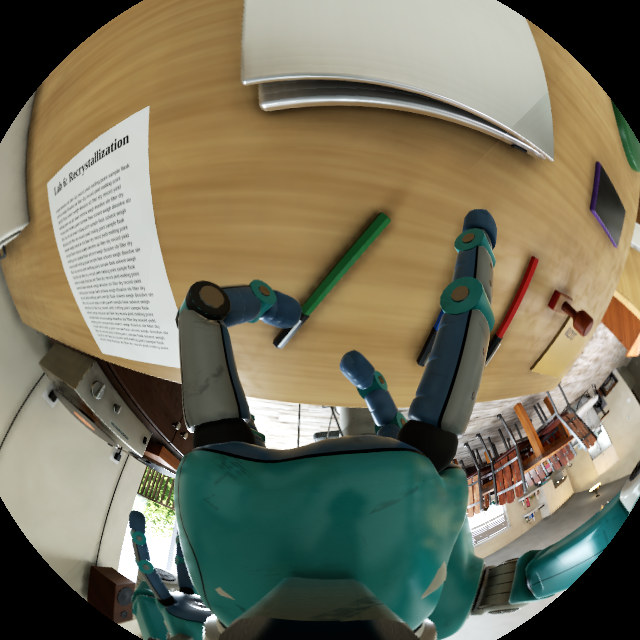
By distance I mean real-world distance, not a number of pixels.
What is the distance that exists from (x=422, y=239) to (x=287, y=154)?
0.367 ft

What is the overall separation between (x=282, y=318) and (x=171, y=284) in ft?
0.467

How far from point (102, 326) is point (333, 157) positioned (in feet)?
1.123

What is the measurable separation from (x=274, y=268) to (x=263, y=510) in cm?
15.5

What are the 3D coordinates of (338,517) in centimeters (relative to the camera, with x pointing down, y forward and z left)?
(2.7, 2.1, -0.3)

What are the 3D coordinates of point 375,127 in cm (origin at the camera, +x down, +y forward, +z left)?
(-12.4, 10.0, -3.6)

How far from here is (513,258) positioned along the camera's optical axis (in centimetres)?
14.3

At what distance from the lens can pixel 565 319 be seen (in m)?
0.177

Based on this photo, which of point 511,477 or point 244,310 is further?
point 511,477

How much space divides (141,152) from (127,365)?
0.963 feet

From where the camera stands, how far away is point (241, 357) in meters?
0.215

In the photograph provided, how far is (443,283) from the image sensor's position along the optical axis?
0.163 m

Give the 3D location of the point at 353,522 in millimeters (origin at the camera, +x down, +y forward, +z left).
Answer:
(27, 21, -5)

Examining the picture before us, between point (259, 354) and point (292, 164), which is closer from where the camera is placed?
point (292, 164)

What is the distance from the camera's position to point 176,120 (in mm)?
88

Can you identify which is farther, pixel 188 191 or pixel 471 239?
pixel 188 191

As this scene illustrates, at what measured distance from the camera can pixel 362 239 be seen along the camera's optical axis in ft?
0.455

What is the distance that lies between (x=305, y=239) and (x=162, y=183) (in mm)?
126

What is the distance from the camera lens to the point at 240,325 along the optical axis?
0.192 m

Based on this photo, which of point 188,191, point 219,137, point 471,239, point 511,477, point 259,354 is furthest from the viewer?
point 511,477

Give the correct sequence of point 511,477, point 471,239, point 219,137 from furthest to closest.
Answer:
point 511,477 > point 219,137 > point 471,239

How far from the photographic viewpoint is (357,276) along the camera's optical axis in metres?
0.163

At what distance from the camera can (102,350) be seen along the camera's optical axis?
0.228 metres
